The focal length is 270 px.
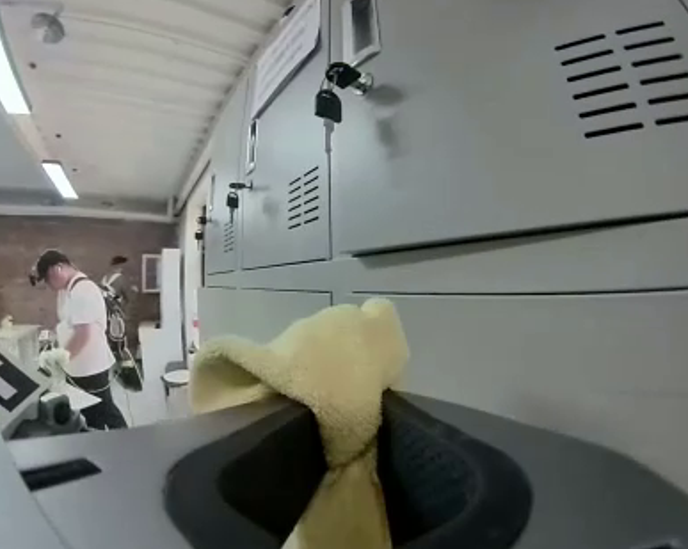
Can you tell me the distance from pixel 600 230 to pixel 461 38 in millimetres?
150

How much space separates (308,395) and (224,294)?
0.491 meters

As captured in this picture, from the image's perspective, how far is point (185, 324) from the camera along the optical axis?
3602mm

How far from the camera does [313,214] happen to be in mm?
279

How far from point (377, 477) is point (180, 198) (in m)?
4.798

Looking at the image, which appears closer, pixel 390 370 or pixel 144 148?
pixel 390 370

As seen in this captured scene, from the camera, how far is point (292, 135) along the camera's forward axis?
31.9 centimetres

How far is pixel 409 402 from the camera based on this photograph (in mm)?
93

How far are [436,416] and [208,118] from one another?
292.6 centimetres

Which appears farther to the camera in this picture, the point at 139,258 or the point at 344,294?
the point at 139,258

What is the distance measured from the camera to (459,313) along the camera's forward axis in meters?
0.155

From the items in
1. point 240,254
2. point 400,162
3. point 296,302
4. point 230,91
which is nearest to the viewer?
point 400,162

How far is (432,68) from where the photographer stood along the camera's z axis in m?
0.151

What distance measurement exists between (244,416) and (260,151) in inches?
16.66

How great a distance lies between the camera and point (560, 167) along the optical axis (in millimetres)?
104

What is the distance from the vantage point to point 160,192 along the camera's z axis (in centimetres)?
386.1

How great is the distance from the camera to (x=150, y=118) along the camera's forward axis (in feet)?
6.480

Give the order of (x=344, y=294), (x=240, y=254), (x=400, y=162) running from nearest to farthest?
1. (x=400, y=162)
2. (x=344, y=294)
3. (x=240, y=254)

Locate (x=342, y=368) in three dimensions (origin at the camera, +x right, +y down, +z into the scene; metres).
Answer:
(-0.001, 0.036, 0.099)

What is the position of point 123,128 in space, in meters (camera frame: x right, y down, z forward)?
(-2.205, -1.410, 2.010)

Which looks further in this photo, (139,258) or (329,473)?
(139,258)

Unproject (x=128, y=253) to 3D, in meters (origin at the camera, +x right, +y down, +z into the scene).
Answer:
(-3.541, -0.309, 3.742)

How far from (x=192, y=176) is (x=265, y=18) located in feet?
7.790
